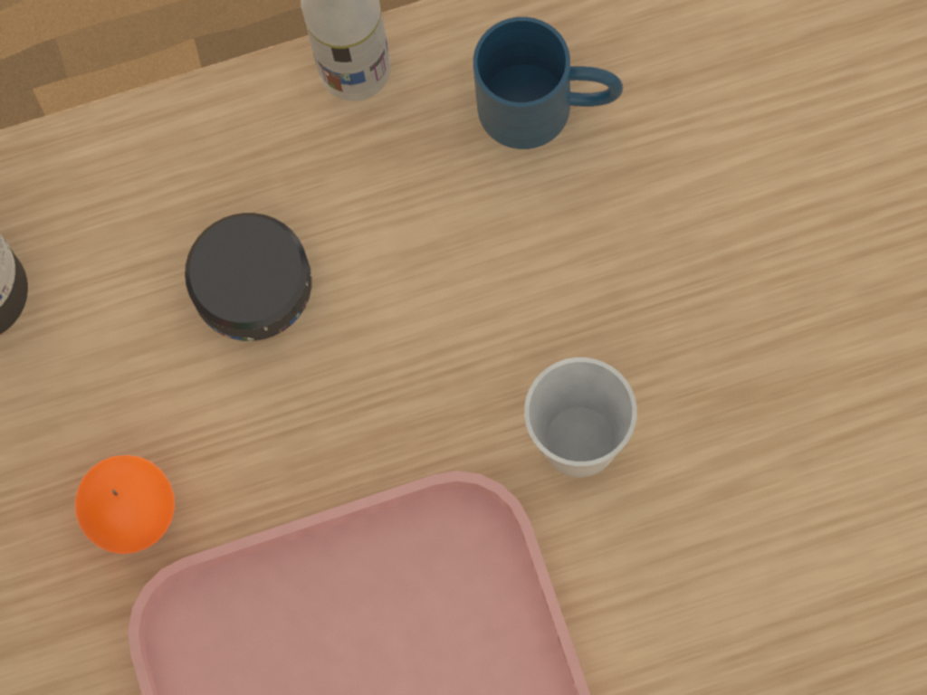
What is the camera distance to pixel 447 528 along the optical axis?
1.539 meters

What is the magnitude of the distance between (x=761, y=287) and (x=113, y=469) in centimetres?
46.0

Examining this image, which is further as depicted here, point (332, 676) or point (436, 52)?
point (436, 52)

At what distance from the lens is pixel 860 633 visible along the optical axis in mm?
1510

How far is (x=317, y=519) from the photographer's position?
4.995 feet

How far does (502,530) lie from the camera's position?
60.53 inches

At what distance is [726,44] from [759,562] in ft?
1.232

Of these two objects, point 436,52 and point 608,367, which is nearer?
point 608,367

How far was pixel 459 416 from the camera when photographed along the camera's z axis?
156.4 cm

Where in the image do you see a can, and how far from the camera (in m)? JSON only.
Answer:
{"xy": [248, 276], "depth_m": 1.563}

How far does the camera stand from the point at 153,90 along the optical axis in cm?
164.3

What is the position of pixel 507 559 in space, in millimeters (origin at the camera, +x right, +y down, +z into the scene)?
(29, 142, 1532)

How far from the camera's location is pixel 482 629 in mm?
1519

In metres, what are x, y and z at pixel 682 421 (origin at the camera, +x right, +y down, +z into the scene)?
(0.149, 0.050, 1.556)

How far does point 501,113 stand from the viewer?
156.1cm

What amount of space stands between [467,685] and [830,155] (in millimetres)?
451

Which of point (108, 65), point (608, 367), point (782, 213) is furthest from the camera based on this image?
point (108, 65)

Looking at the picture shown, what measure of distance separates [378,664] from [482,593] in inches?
3.28
